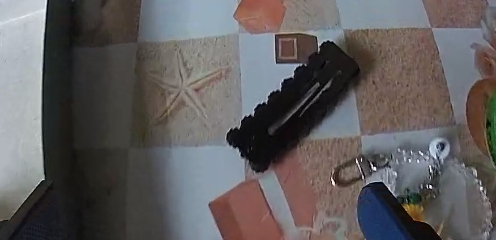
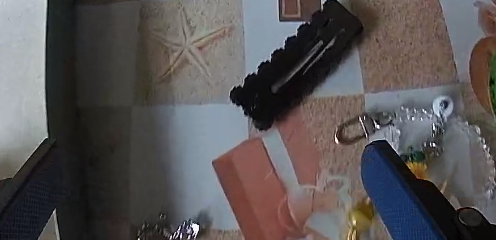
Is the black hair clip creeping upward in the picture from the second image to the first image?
No
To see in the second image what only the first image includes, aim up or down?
Up
